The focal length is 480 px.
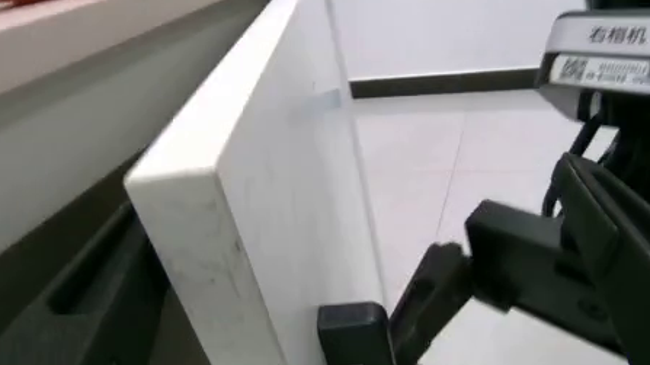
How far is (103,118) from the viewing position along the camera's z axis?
9.37 inches

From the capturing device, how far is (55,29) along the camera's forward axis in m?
0.163

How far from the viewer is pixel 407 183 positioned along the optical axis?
1.429 metres

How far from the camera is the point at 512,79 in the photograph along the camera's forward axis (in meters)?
1.761

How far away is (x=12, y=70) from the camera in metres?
0.152

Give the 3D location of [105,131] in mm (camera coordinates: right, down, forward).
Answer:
(-109, -25, 241)

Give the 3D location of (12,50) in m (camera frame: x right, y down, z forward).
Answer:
(-0.096, -0.040, 0.151)

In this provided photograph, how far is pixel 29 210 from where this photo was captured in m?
0.210

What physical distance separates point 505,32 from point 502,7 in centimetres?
8.6

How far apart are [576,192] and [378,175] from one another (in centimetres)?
140.5

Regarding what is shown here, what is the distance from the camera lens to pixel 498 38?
1.706 metres

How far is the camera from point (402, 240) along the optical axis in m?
1.215

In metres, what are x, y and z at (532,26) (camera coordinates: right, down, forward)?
(0.737, -0.551, 1.678)

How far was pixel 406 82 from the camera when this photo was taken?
187.7cm

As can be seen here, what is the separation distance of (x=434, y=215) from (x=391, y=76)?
2.628ft

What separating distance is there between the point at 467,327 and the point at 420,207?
0.482 meters
